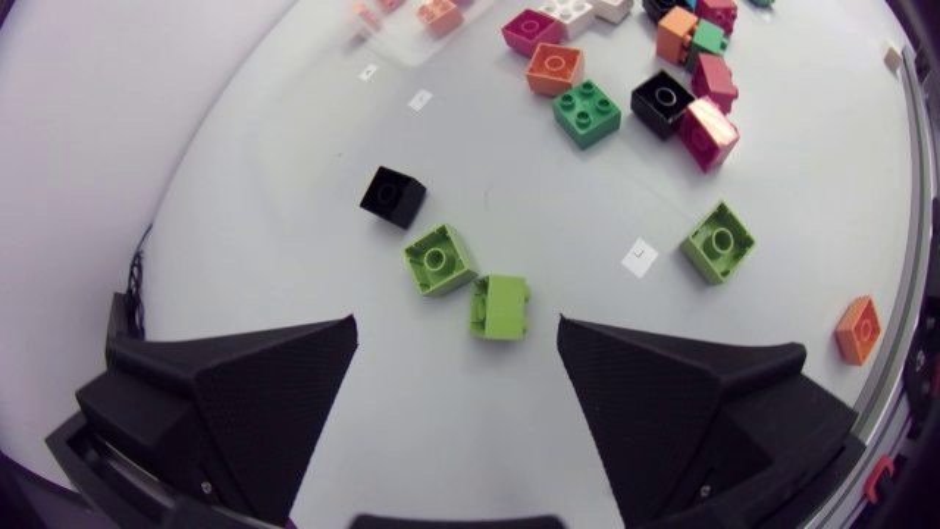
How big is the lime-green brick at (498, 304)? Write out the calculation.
True span ~ 3.1 cm
Opposite edges: (497, 340), (500, 275)
Apparent span = sqrt((500 - 497)**2 + (340 - 275)**2) = 65 px
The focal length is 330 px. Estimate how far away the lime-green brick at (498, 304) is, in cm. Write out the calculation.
Distance from the camera = focal length * true span / apparent span = 330 * 3.1 / 65 = 15.7 cm
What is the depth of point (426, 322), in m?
0.204
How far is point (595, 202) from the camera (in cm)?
18.2
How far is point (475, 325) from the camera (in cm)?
17.7
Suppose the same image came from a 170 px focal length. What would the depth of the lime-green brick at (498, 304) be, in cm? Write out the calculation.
Distance from the camera = focal length * true span / apparent span = 170 * 3.1 / 65 = 8.1 cm
